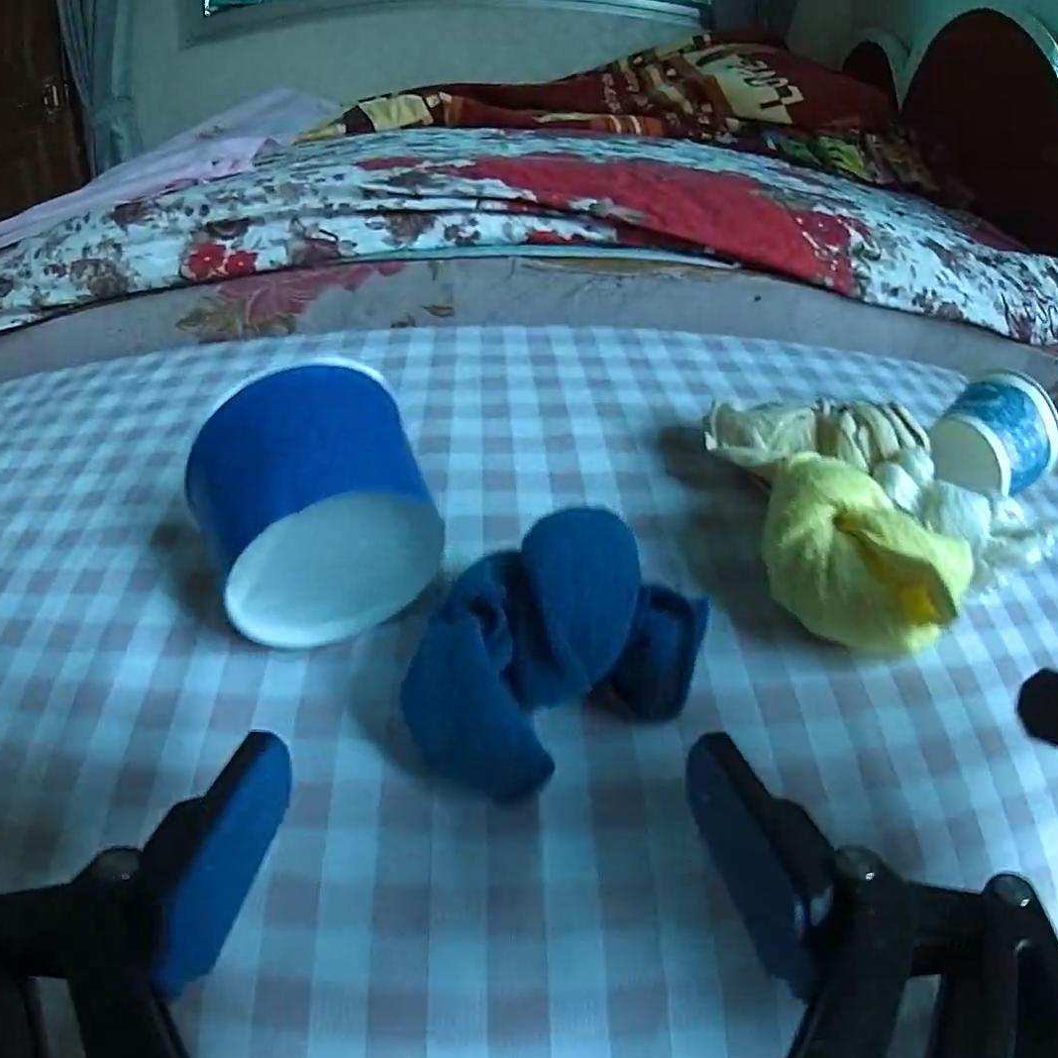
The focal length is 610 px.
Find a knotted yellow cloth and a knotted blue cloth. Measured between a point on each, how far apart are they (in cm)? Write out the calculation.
Knotted yellow cloth: at (873, 581), depth: about 16.4 cm
Knotted blue cloth: at (553, 617), depth: about 14.9 cm
Gap in the image plane: about 10.6 cm
Depth gap = 16.4 - 14.9 = 1.5 cm
Straight-line distance = sqrt(gap in the image plane^2 + depth gap^2) = sqrt(10.6^2 + 1.5^2) = 10.7 cm
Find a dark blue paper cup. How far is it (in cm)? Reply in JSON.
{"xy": [311, 506], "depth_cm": 14.8}
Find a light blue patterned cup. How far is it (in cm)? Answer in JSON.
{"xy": [994, 425], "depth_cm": 20.4}
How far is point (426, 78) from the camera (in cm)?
126.6
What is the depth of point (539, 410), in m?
0.296
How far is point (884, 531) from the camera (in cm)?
16.4
